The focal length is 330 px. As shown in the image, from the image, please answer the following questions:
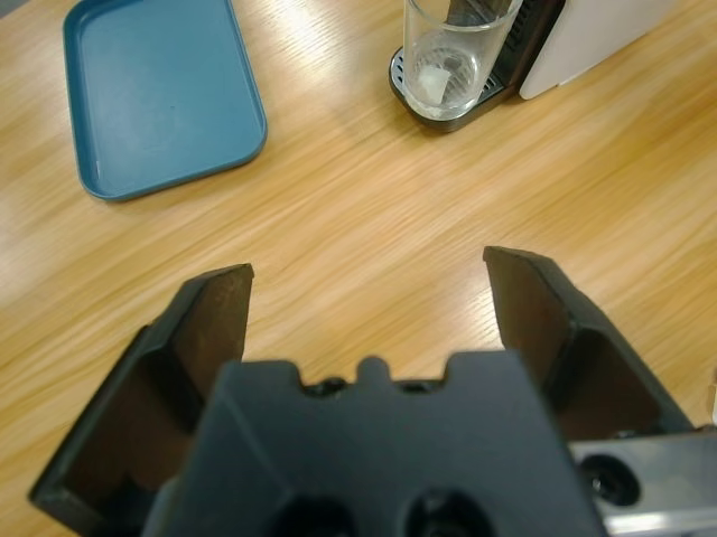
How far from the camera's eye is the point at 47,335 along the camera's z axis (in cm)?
27.3

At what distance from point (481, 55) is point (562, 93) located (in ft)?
0.458

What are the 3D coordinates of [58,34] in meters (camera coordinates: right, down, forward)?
(-0.324, -0.270, 0.330)

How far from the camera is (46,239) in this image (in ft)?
0.946

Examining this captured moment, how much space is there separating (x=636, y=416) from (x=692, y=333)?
0.284 m

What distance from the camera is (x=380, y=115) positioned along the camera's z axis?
0.302m

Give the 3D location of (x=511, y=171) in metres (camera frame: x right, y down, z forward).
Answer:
(0.126, -0.103, 0.289)

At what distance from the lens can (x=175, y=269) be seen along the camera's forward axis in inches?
11.05

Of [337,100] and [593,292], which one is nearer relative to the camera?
[593,292]

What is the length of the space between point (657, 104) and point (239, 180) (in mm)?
386

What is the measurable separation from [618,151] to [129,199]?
1.420 feet

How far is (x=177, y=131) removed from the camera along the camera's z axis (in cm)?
30.2

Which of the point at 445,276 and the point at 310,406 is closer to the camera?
the point at 310,406

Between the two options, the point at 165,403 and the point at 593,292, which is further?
the point at 593,292

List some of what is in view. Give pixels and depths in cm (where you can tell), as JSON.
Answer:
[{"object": "coffee", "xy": [439, 81], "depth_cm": 23.3}, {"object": "clear glass tumbler", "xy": [457, 50]}]

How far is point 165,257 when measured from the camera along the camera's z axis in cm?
28.3

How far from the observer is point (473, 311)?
10.57 inches

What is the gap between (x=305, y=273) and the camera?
278 mm
